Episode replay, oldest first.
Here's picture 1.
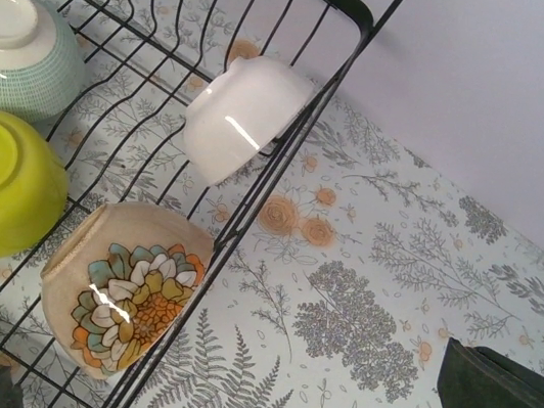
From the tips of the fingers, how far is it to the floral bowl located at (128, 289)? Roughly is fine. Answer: Something like 140 mm.
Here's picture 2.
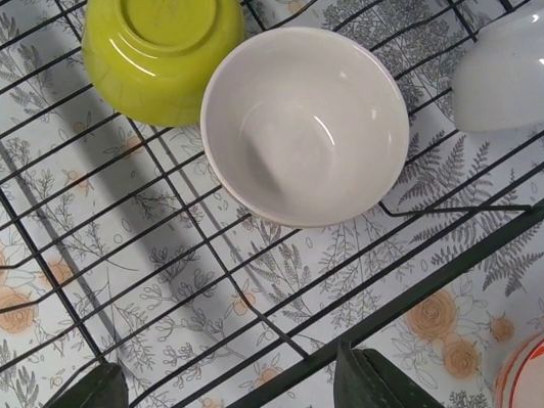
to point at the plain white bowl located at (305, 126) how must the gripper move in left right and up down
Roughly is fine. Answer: Jog 48 mm to the right and 10 mm up.
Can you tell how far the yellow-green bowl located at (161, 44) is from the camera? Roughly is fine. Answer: I'd estimate 254 mm.
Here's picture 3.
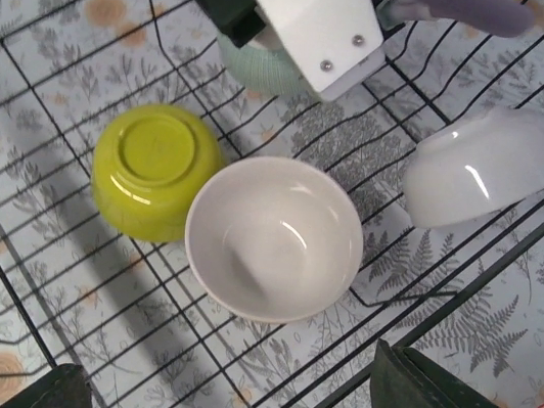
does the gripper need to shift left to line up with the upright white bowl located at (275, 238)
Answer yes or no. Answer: No
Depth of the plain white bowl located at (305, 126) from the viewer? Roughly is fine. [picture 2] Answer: The depth is 293 mm.
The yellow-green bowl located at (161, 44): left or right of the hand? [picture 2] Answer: Left, judging by the image.
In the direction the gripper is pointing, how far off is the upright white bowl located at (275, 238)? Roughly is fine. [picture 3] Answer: The upright white bowl located at (275, 238): 234 mm.
